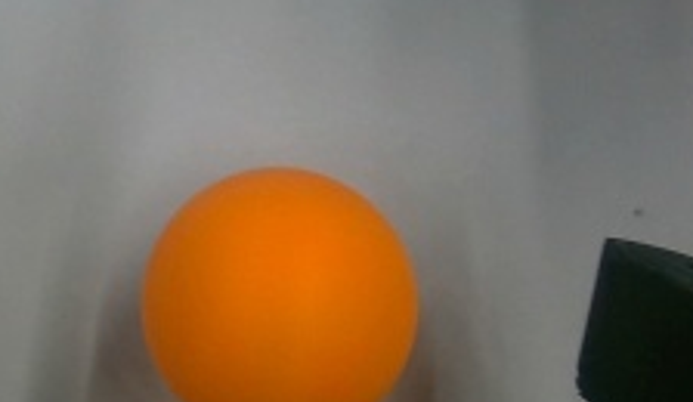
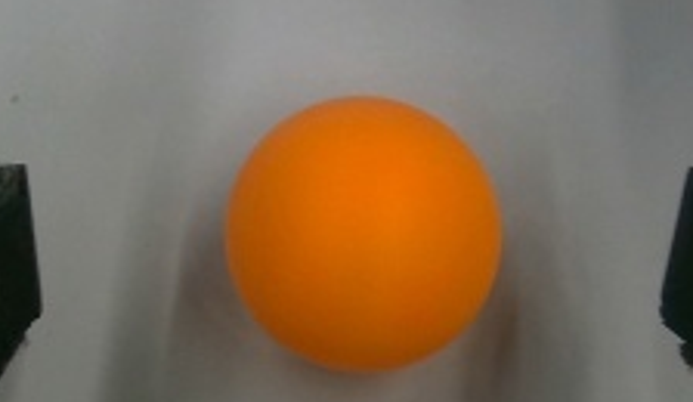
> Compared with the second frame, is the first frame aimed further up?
yes
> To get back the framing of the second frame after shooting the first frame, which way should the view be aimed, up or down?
down
